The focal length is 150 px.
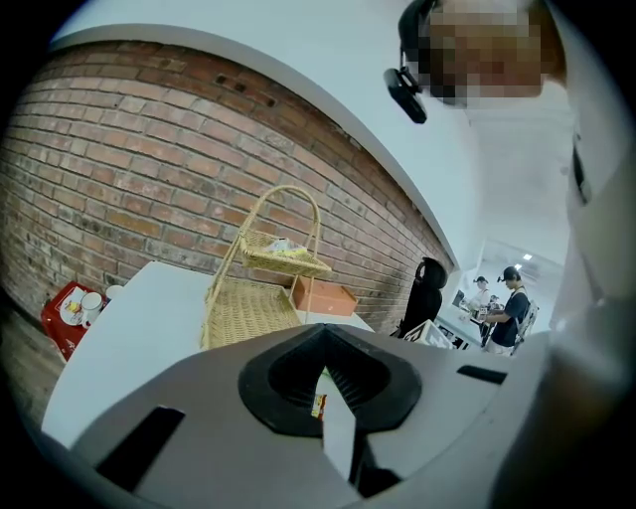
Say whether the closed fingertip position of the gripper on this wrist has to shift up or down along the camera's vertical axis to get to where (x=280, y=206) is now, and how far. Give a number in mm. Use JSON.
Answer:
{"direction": "up", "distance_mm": 220}

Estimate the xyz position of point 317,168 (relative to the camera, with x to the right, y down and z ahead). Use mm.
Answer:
(-11, -321, 518)

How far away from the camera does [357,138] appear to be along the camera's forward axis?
0.491 m

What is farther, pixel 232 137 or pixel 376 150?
pixel 376 150

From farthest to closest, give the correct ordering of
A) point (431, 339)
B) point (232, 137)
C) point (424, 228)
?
point (424, 228) > point (232, 137) > point (431, 339)

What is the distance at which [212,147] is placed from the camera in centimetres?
33.5

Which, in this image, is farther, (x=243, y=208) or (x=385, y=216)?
(x=385, y=216)

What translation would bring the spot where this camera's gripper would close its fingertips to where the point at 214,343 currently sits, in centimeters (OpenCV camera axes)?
(-19.2, 10.2, 9.4)

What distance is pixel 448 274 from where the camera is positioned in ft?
6.690

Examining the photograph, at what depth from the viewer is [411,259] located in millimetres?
1106

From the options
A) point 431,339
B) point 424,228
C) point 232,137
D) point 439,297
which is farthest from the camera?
point 424,228

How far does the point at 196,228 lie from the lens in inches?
15.32

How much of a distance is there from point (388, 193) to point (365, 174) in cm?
19.6

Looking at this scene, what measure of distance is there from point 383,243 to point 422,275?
395 millimetres

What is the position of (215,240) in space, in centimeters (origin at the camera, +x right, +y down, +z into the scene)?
(-34.4, -4.5, 43.0)

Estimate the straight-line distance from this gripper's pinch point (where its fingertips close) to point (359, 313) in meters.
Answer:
0.962

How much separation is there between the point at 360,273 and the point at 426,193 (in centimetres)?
59.0

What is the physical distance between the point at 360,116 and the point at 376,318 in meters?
1.268

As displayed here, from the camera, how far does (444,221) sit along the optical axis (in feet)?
3.065

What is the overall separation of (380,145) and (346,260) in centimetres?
52.9

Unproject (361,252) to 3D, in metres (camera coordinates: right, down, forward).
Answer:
(0.215, -0.009, 0.775)

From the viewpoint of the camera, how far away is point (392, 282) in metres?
1.052

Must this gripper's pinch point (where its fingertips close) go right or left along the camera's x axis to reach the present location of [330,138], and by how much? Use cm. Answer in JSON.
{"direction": "right", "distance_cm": 3.0}

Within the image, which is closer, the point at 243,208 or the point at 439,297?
the point at 243,208

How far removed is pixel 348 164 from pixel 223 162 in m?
0.472

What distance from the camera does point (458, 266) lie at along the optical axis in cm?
184.8

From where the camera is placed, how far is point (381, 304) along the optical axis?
107.9 centimetres
